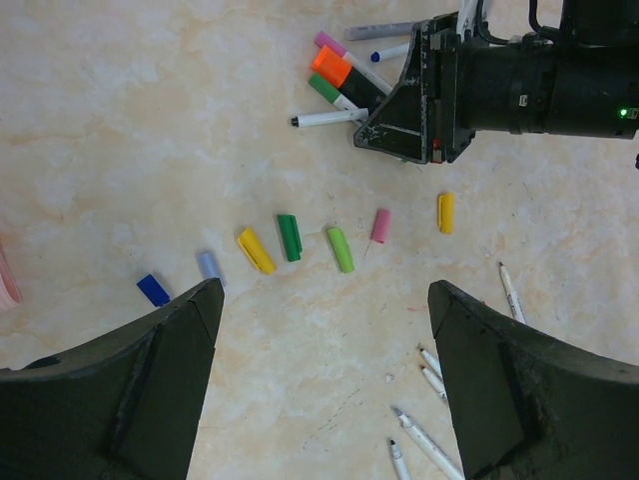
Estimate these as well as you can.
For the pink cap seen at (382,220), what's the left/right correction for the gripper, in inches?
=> I'd say 2.1 in right.
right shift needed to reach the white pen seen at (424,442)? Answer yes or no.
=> Yes
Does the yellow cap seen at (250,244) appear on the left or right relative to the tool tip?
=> Left for the yellow cap seen at (250,244).
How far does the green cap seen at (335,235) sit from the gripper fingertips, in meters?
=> Roughly 0.199 m.
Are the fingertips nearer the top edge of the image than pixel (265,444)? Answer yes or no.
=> Yes.
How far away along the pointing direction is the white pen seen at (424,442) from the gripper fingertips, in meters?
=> 0.008 m.
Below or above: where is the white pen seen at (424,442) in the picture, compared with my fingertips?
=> In the picture, the white pen seen at (424,442) is below the fingertips.
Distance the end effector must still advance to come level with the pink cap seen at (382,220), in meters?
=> 0.171 m or so.
